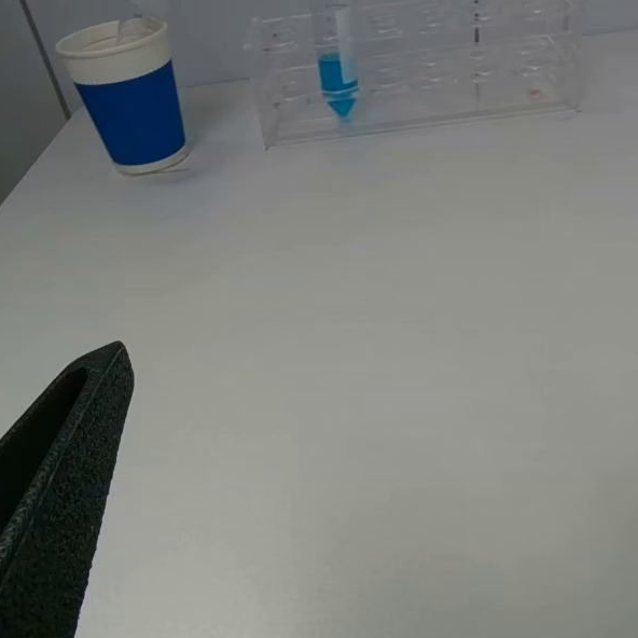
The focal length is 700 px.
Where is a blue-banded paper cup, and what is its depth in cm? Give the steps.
Location: (120, 72)
Endpoints: (85, 104), (175, 89)
Size in pixels = sqrt((175 - 85)^2 + (104 - 89)^2) = 91 px
Physical size: about 6.3 cm
Distance = focal length * physical size / size in pixels = 700 * 6.3 / 91 = 48.5 cm
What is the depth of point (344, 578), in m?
0.245
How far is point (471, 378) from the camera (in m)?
0.309
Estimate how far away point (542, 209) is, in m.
0.404
